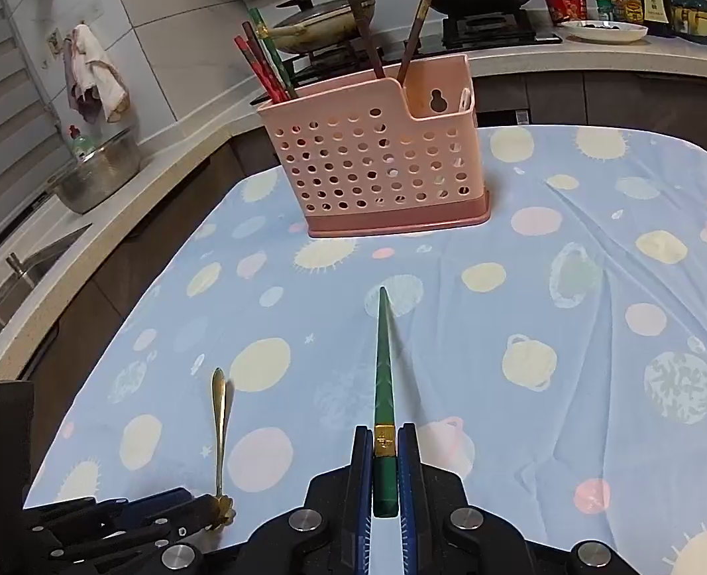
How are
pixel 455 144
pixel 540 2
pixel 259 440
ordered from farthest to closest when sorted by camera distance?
pixel 540 2 > pixel 455 144 > pixel 259 440

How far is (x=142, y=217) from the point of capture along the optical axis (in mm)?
691

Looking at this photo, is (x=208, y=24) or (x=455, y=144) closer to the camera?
(x=455, y=144)

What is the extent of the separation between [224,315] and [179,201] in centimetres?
52.8

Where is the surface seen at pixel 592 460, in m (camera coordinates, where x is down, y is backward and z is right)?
(0.086, -0.171, 0.122)

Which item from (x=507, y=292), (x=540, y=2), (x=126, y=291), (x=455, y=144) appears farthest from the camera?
(x=540, y=2)

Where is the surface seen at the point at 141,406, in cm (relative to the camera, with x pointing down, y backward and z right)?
(9.8, -31.7, -18.9)

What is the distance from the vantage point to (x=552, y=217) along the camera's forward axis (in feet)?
1.090

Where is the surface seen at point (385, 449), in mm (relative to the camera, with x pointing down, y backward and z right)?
(49, -119, 9)

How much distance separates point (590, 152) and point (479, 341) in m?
0.305

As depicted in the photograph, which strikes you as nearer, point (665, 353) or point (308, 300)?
point (665, 353)

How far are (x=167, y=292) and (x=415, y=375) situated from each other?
33.0 cm

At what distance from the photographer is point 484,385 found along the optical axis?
23.0 cm

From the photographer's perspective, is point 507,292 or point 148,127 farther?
point 148,127

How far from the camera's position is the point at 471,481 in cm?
18.8

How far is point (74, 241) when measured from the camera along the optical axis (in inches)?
26.22

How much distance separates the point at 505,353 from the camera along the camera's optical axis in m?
0.243

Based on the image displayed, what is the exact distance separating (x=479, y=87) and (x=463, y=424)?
73.1 centimetres

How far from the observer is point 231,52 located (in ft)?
3.751

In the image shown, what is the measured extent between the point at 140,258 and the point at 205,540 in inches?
24.15

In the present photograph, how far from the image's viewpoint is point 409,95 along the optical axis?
1.148 feet

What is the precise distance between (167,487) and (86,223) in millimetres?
721

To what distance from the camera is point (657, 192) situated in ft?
1.043
